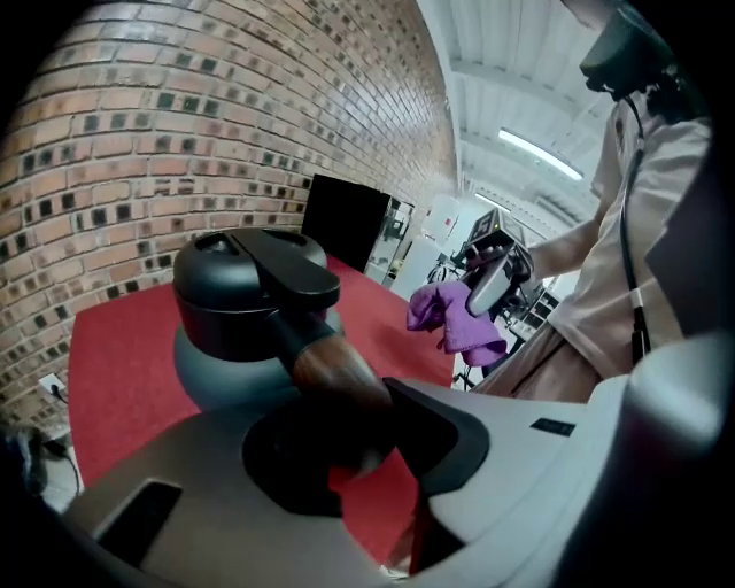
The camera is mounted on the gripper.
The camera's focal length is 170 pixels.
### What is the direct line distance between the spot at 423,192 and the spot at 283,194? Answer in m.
2.11m

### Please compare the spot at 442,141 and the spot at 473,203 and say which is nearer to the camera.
the spot at 442,141

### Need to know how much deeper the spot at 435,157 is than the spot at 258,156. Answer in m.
1.38m

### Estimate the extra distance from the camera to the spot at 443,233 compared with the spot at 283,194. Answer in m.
0.85m

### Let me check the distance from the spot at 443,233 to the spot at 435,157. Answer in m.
1.26m

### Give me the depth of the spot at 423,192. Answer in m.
2.14m

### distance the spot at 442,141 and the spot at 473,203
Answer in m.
3.82m

